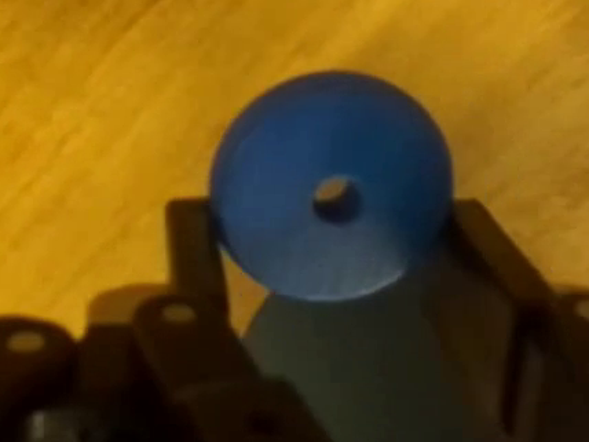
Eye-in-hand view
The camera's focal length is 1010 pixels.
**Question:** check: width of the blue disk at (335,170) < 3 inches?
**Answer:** yes

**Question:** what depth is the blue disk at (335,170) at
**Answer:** roughly 6.3 inches

